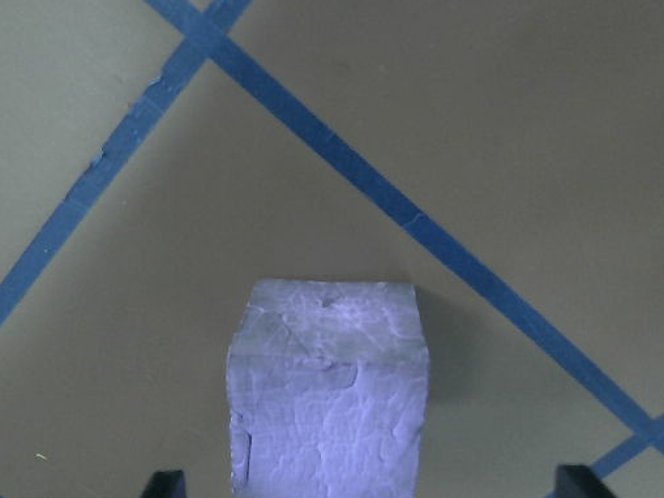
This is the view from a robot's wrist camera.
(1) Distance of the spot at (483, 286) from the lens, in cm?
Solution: 23.6 cm
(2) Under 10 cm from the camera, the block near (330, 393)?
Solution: no
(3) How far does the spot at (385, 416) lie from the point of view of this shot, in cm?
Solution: 18.8 cm
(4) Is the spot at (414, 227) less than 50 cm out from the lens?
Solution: yes
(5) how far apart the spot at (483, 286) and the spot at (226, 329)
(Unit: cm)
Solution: 10.5 cm
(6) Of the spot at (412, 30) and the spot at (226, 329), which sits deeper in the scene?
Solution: the spot at (226, 329)
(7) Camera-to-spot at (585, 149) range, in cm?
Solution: 21.5 cm
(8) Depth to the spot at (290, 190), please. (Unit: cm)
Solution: 22.5 cm
